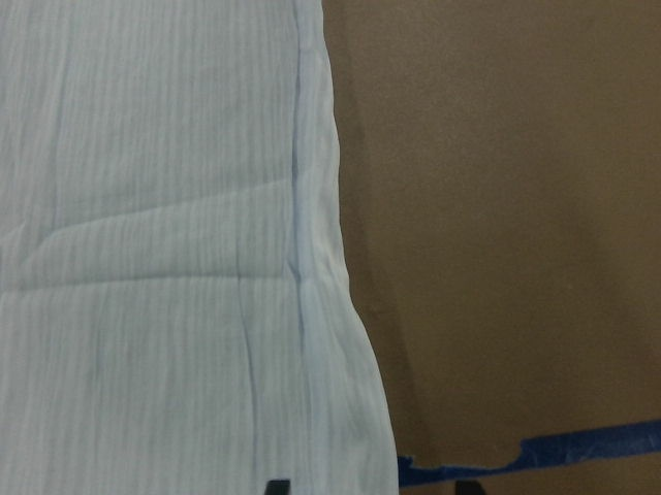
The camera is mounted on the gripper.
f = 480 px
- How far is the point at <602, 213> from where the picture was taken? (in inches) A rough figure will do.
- Approximately 7 in.
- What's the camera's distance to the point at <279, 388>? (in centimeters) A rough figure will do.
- Approximately 18 cm.
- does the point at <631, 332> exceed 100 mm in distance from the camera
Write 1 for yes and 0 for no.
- 1
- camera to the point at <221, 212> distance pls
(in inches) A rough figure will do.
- Approximately 8 in.
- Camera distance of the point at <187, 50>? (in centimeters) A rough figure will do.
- Approximately 23 cm.
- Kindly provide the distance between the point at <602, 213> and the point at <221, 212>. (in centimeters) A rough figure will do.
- Approximately 15 cm.
